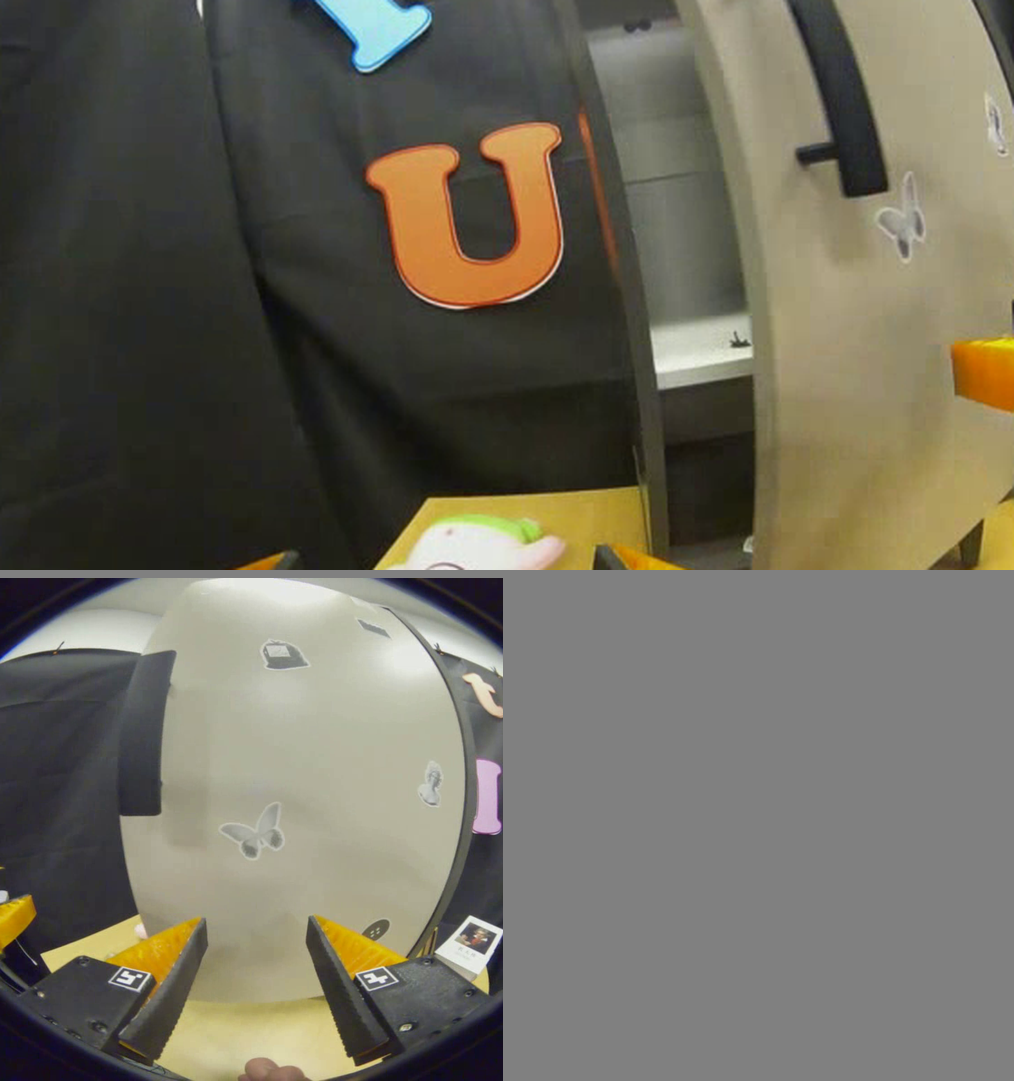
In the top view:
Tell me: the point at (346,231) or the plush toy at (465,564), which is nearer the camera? The plush toy at (465,564) is closer to the camera.
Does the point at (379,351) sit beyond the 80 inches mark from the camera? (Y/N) N.
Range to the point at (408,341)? About 87.7 centimeters from the camera.
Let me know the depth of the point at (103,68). Looks like 66.9 centimeters.
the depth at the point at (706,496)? Depth: 52.1 centimeters.
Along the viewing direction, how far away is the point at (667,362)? Depth: 42.7 centimeters.
